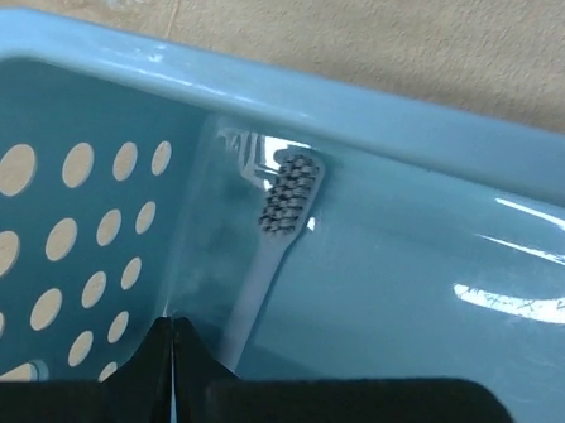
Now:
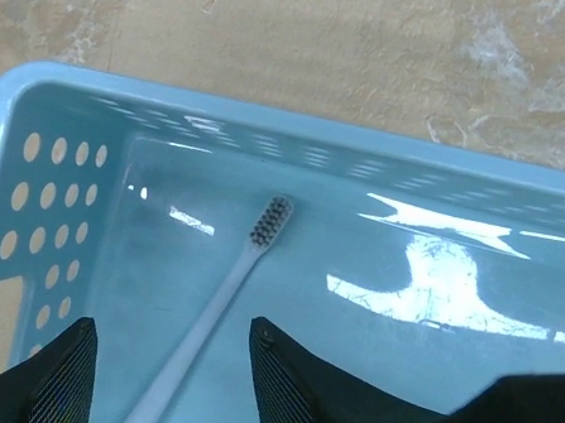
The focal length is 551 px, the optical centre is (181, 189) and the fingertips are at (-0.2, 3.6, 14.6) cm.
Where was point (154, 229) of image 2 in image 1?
[238, 263]
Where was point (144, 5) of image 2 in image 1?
out of view
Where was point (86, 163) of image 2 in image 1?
[133, 174]
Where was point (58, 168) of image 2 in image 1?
[78, 192]
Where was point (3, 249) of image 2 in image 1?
out of view
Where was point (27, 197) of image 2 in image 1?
[16, 253]
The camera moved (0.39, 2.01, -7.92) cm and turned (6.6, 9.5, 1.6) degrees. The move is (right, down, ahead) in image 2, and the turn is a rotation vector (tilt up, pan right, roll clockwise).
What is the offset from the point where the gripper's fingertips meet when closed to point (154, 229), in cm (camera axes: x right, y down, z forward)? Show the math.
Match in image 1: (238, 263)
Lens distortion: small
Without the rotation = (238, 263) rotated by (-6.6, -9.5, -1.6) degrees = (150, 328)
Disparity in y = 328 - 229 = 99 px
Pixels from centre = 328 - 189 = 139 px
Depth = (focal length * move down - pixels from centre * move ahead) / disparity = (551 * 2.01 - 139 * (-7.92)) / 99 = (1107.51 - (-1100.88)) / 99 = 2208.39 / 99 = 22.3 cm
Right of the camera = (x - centre x) * depth / focal length = (154 - 181) * 22.3 / 551 = -1.1 cm
Down from the camera = (y - centre y) * depth / focal length = (229 - 189) * 22.3 / 551 = 1.6 cm
Offset = (right, down, depth) - fingertips = (-1.1, 1.6, 22.3) - (-0.2, 3.6, 14.6) = (-0.9, -2.0, 7.7) cm
Between the fingers? no
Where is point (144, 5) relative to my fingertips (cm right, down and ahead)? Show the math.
Match in image 1: out of view, so can't triangulate
Depth ~ 22.4 cm
Right of the camera = (x - centre x) * depth / focal length = (144 - 181) * 22.4 / 551 = -1.5 cm
Down from the camera = (y - centre y) * depth / focal length = (5 - 189) * 22.4 / 551 = -7.5 cm
Offset = (right, down, depth) - fingertips = (-1.5, -7.5, 22.4) - (-0.2, 3.6, 14.6) = (-1.3, -11.1, 7.8) cm
Between the fingers? no
